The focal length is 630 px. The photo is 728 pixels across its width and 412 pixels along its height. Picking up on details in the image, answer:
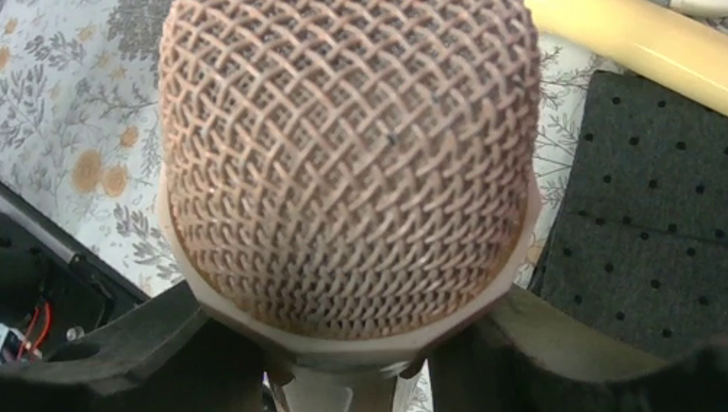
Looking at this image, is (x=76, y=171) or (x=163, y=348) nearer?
(x=163, y=348)

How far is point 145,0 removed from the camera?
54.9 cm

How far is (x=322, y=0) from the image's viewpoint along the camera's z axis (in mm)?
65

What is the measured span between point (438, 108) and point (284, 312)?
3.3cm

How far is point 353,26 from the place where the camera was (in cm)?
6.3

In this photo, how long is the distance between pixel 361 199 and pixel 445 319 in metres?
0.024

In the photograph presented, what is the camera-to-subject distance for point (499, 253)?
0.080m

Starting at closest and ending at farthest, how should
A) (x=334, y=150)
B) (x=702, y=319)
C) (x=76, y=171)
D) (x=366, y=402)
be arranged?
(x=334, y=150) → (x=366, y=402) → (x=702, y=319) → (x=76, y=171)

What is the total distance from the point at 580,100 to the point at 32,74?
1.746ft

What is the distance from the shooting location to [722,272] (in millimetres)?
292

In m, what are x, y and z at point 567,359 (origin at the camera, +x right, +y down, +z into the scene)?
(0.022, 0.017, 0.071)

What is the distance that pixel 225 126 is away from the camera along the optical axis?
67 millimetres

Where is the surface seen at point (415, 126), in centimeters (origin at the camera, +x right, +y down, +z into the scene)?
(0.5, -0.8, 6.4)

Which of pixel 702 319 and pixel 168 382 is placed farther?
pixel 702 319

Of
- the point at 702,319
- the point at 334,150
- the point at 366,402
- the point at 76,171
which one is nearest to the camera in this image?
the point at 334,150

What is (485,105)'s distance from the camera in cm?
6.6

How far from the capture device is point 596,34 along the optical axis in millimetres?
315

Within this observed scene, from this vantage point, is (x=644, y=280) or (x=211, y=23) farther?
(x=644, y=280)

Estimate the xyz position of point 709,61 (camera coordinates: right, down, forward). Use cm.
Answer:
(15.7, -6.6, 28.3)

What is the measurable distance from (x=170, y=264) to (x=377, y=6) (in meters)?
0.444

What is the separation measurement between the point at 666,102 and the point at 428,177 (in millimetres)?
283

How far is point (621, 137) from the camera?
0.313 m
